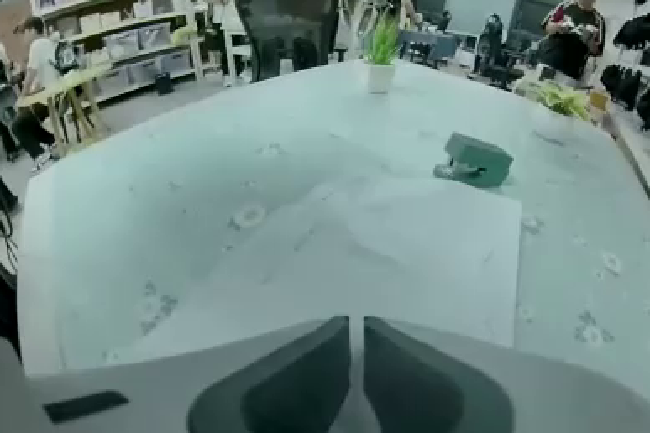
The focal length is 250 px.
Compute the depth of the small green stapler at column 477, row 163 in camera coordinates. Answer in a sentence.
Seen from the camera, the small green stapler at column 477, row 163 lies at a depth of 19.1 cm.
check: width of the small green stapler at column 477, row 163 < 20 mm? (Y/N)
N
